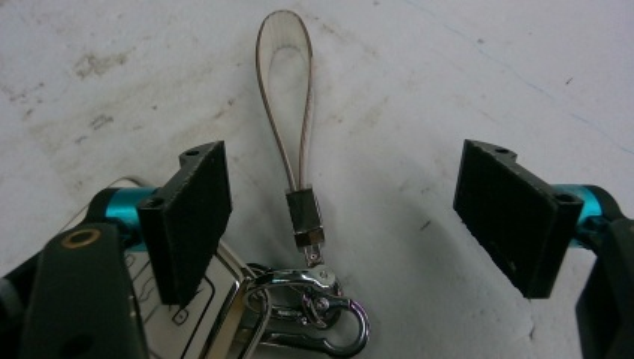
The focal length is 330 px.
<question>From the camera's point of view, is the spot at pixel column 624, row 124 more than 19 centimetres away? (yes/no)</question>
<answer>No.</answer>
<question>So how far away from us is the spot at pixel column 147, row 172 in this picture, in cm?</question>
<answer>11.2 centimetres.</answer>
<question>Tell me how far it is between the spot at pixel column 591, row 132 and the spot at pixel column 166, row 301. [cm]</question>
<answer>15.0 centimetres.</answer>
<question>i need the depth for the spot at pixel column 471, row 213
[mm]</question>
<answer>84 millimetres.</answer>
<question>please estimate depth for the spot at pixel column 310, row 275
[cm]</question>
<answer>9.4 centimetres.</answer>
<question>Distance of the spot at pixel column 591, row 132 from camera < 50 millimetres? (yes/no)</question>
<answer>No.</answer>
